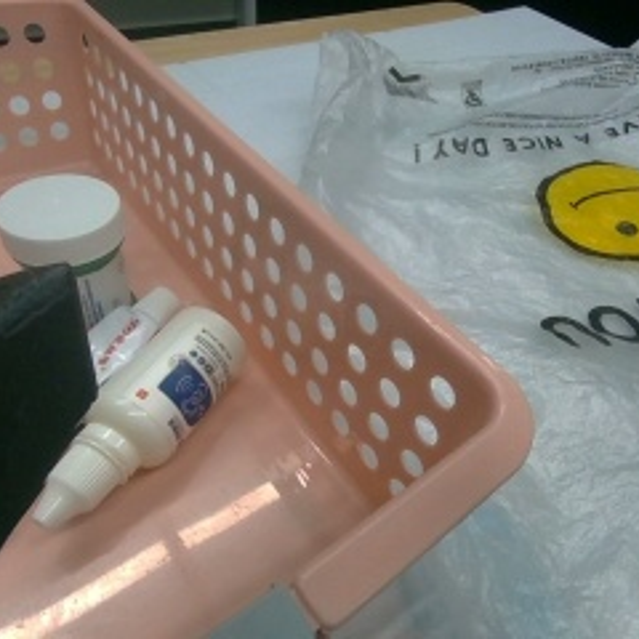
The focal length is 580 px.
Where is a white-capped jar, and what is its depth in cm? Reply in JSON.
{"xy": [59, 224], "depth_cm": 19.1}
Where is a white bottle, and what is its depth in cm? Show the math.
Location: (163, 392)
Edges: (37, 519), (229, 327)
Size in pixels = sqrt((229 - 37)**2 + (519 - 327)**2) = 272 px
Actual size ~ 8.1 cm
Distance from the camera = focal length * actual size / size in pixels = 580 * 8.1 / 272 = 17.3 cm
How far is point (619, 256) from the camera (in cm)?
31.0
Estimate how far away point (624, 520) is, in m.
0.20
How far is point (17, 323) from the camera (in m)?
0.07
